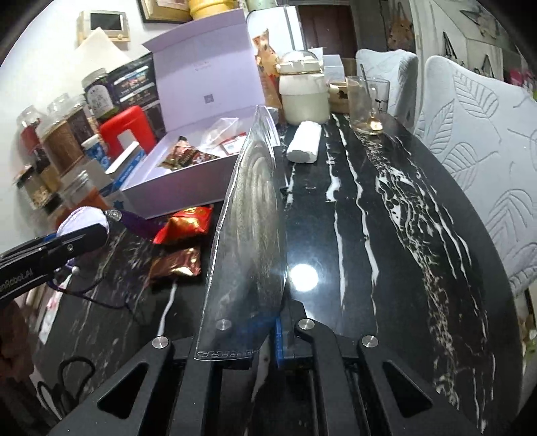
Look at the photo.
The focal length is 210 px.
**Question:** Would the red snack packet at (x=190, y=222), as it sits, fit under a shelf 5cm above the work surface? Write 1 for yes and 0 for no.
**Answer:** 1

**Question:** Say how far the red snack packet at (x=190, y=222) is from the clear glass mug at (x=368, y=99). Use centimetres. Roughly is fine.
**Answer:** approx. 35cm

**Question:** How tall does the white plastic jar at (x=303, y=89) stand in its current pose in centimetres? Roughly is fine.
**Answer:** approx. 15cm

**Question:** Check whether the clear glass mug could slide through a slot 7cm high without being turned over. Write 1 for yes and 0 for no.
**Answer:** 0

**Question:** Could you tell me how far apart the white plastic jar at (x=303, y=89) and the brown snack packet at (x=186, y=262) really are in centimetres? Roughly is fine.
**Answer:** approx. 35cm

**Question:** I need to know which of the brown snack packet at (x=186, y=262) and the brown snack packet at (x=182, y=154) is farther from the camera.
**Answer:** the brown snack packet at (x=182, y=154)

